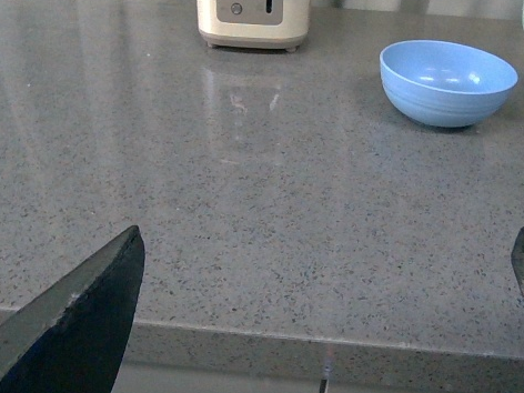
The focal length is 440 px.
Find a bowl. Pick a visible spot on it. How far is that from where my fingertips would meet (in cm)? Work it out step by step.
Where the fingertips would meet: at (321, 243), depth ≈ 10.2 cm
Bowl: at (442, 96), depth ≈ 39.0 cm
Ahead = object depth − fingertip depth = 39.0 − 10.2 = 28.8 cm
Right of the fingertips ≈ 13.2 cm
Down from the fingertips ≈ -6.9 cm
Straight-line distance = √(ahead² + right² + down²) = √(28.8² + 13.2² + (-6.9)²) = 32.4 cm
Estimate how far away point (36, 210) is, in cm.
31.8
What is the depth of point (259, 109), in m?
0.46
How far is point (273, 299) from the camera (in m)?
0.26
